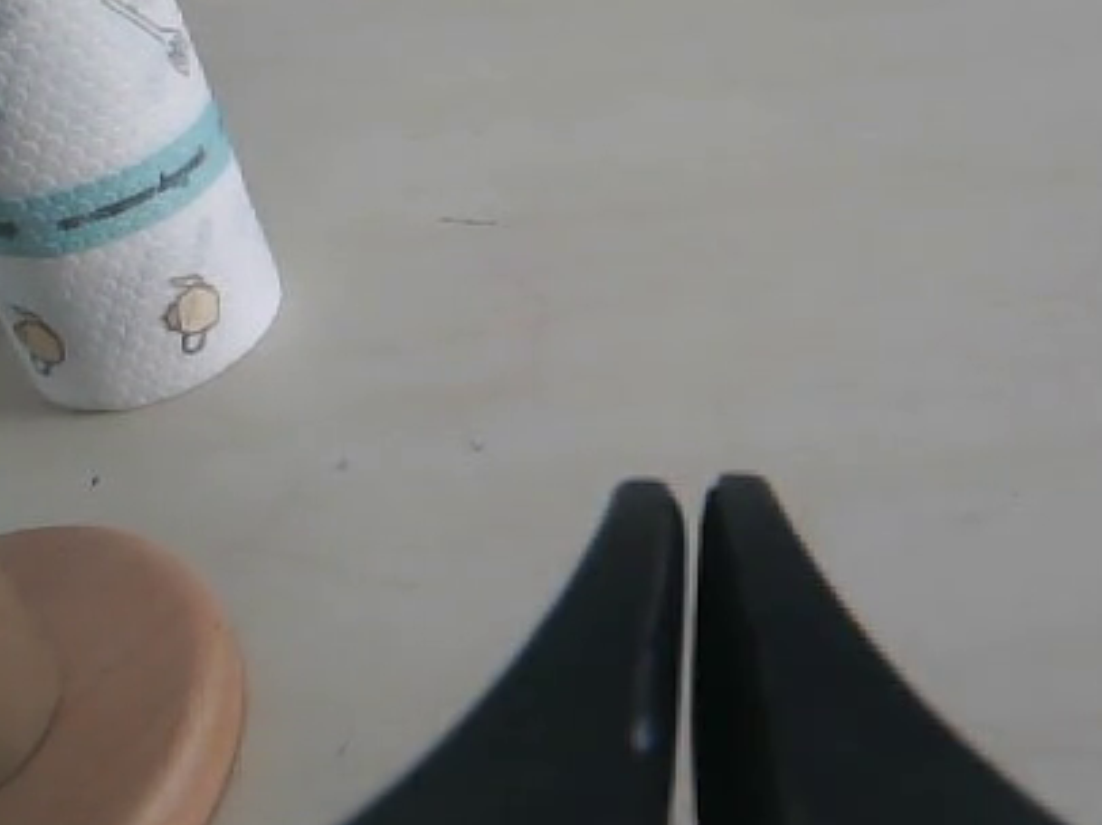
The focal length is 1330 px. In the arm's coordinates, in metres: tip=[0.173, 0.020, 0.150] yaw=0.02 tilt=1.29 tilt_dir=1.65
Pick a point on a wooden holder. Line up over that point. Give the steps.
Wooden holder: at (39, 682)
Spot straight below the gripper: below the picture
Error right in the picture: about -0.174 m
Error up in the picture: about 0.105 m
Picture right, in the arm's axes = (cos(yaw), sin(yaw)) = (cos(0.02), sin(0.02)) = (1.000, 0.020)
Picture up, in the arm's axes = (-sin(yaw), cos(yaw)) = (-0.020, 1.000)
Move = error right * picture right + error up * picture up = -0.174 * (1.000, 0.020) + 0.105 * (-0.020, 1.000) = (-0.176, 0.102) m
New position = tip + move = (0.173, 0.020) + (-0.176, 0.102) = (-0.003, 0.122) m
Distance to move = sqrt((-0.176)^2 + 0.102^2) = 0.203 m
Lined up already (within 0.02 m)? 0.203 >= 0.02, so no
